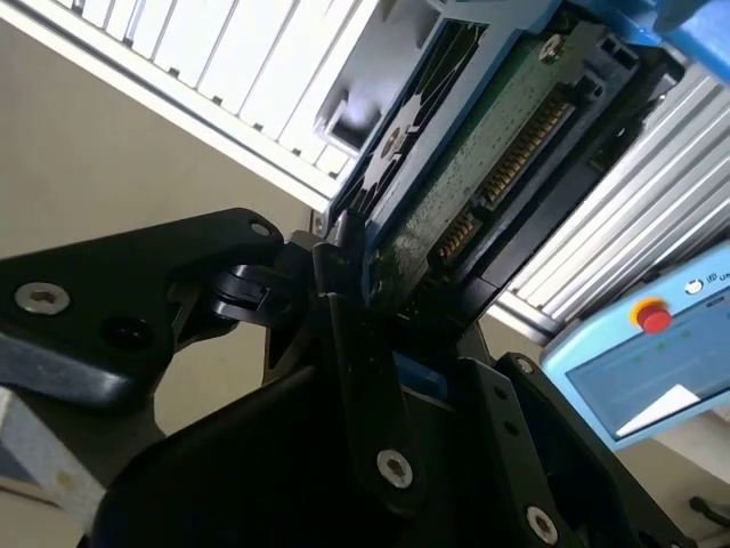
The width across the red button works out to 27 millimeters.
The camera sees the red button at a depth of 444 millimeters.
